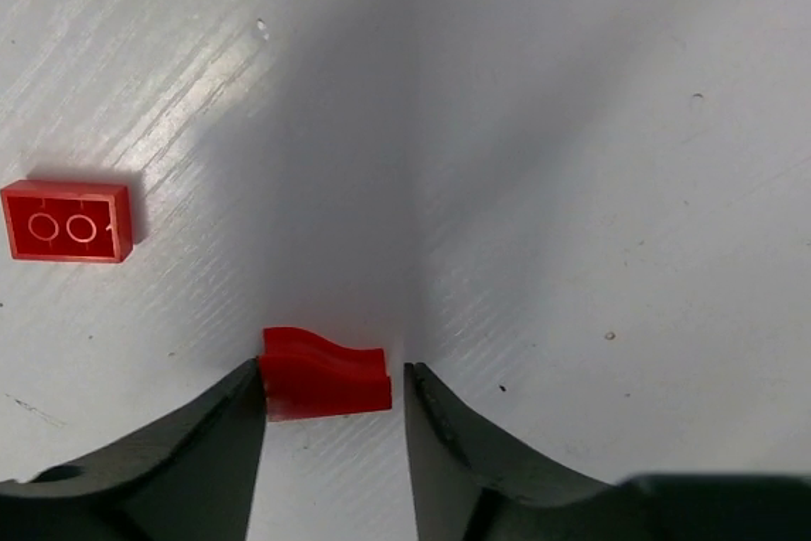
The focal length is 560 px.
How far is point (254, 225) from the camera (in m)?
0.134
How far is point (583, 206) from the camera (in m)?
0.138
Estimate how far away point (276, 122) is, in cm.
12.4
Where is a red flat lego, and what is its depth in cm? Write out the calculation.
Location: (65, 221)
Endpoints: (65, 261), (67, 183)
Apparent size = √((67 - 65)² + (261 - 183)²) = 78 px
True size ≈ 1.7 cm
Depth = focal length · true size / apparent size = 560 · 1.7 / 78 = 12.2 cm
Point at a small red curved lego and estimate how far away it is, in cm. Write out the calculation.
Location: (326, 373)
Endpoints: (263, 375), (387, 368)
Apparent size = √((387 - 263)² + (375 - 368)²) = 124 px
True size ≈ 3.2 cm
Depth = focal length · true size / apparent size = 560 · 3.2 / 124 = 14.5 cm
